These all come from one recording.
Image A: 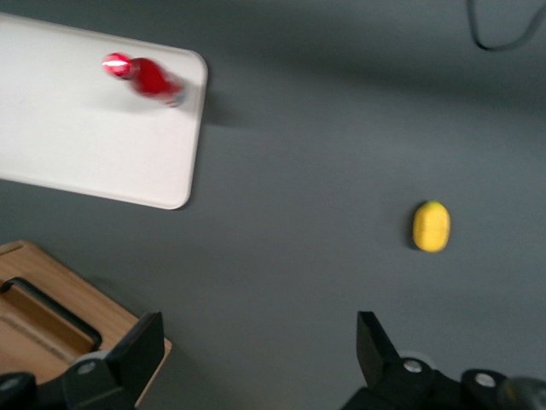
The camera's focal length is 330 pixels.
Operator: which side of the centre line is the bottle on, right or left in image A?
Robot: Left
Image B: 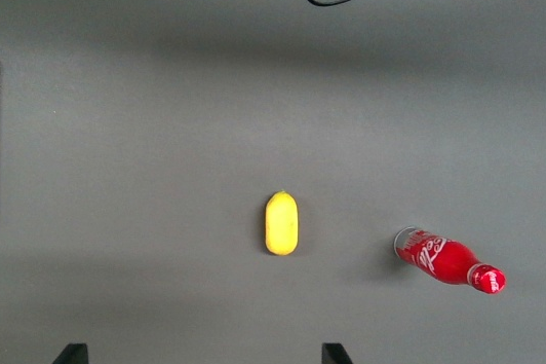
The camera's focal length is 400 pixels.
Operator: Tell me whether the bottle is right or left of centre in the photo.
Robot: Right
